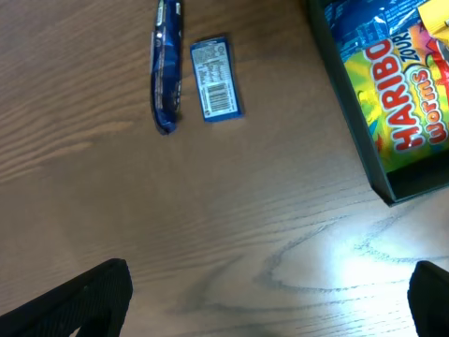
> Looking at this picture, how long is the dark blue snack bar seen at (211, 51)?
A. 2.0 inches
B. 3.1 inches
B.
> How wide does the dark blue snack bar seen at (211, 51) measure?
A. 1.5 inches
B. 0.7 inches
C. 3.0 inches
A.
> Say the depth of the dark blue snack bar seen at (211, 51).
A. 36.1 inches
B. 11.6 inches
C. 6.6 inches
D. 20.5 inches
B.
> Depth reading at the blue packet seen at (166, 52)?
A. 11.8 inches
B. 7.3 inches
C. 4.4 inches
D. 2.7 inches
A.
